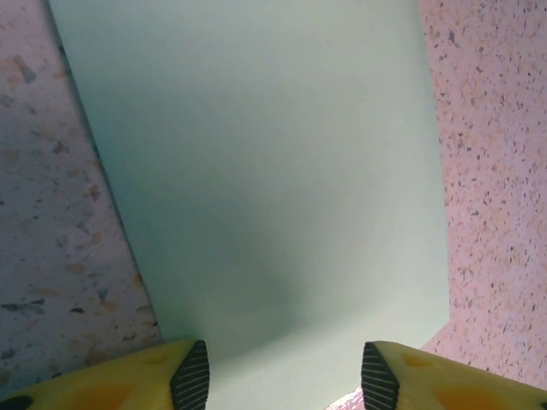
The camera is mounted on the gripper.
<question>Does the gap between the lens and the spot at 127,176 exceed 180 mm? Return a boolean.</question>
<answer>false</answer>
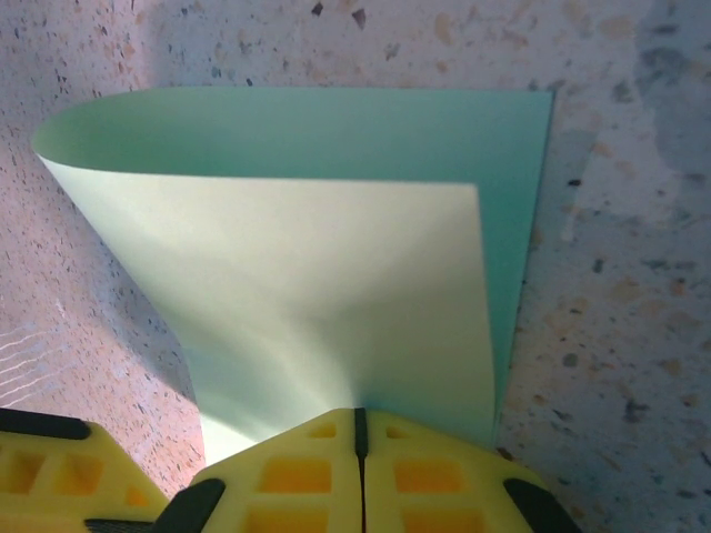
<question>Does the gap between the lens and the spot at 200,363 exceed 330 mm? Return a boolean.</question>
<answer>false</answer>
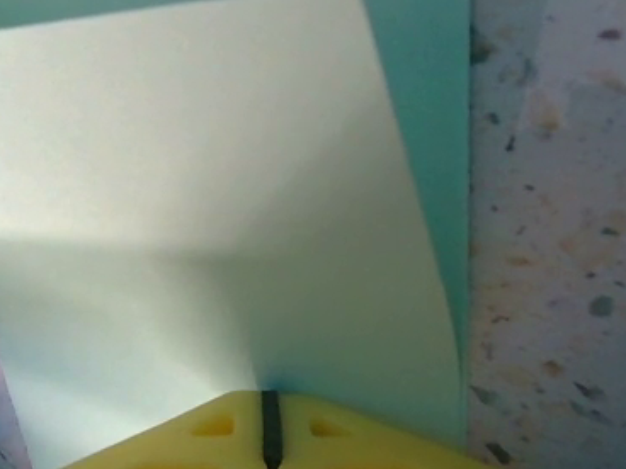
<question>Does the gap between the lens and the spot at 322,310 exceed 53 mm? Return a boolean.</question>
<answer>true</answer>
